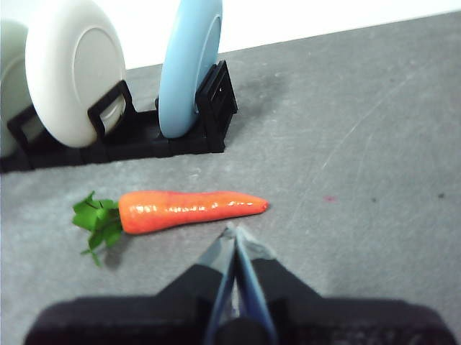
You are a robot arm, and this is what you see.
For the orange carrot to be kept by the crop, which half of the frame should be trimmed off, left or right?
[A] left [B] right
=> B
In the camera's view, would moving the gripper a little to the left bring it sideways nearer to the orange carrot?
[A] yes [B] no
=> A
